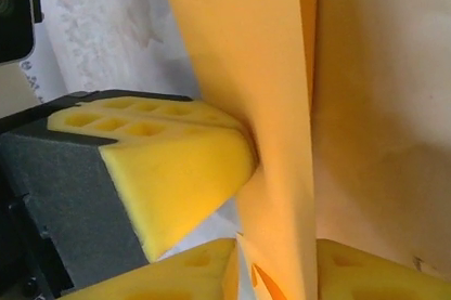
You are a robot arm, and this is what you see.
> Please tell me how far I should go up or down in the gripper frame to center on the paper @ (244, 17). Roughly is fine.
5 centimetres up.
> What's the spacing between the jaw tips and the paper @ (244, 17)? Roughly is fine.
6 centimetres.
